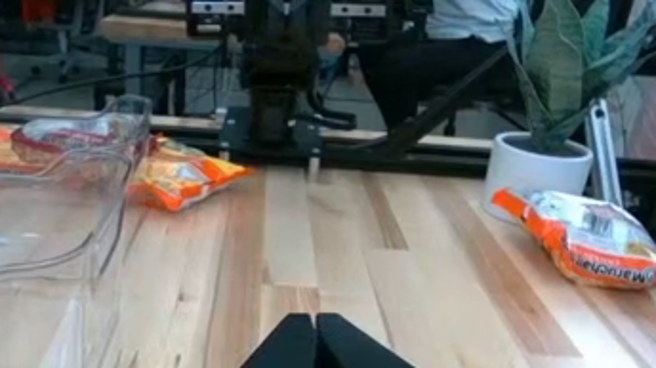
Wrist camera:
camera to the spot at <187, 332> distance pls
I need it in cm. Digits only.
40.8
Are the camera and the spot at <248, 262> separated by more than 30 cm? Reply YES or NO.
YES
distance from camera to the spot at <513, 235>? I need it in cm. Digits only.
64.3
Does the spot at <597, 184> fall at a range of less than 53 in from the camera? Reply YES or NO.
YES
